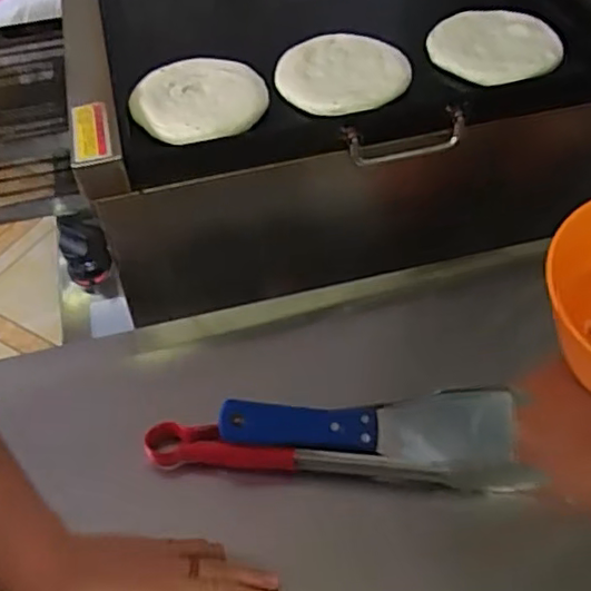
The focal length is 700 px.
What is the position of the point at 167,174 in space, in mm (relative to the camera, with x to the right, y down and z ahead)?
(-111, -105, 594)

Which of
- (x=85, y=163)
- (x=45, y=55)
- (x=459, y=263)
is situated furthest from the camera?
(x=45, y=55)

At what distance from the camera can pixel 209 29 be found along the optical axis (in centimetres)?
86.0

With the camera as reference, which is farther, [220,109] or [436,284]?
[436,284]

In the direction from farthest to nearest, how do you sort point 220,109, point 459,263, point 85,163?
point 459,263, point 220,109, point 85,163

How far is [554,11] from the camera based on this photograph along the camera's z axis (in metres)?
0.739

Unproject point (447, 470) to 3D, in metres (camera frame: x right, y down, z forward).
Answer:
(0.111, 0.128, 0.528)

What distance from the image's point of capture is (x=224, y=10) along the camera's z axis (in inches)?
33.92

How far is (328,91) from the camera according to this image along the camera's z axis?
2.194 feet

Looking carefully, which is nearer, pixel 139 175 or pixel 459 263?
pixel 139 175

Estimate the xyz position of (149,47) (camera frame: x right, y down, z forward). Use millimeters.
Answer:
(-187, -317, 869)

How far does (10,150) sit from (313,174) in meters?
0.349

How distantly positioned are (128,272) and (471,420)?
328 millimetres

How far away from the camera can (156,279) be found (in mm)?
658

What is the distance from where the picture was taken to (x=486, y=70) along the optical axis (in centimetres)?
67.5

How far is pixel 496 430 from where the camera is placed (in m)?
0.536

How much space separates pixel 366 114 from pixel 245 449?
0.309 meters

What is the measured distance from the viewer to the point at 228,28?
85.3 cm

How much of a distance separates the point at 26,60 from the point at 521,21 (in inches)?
23.70

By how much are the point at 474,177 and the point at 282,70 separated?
8.59 inches

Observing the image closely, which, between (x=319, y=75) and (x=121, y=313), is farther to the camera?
(x=121, y=313)

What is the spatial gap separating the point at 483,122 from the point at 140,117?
1.038ft

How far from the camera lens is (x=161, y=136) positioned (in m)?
0.616
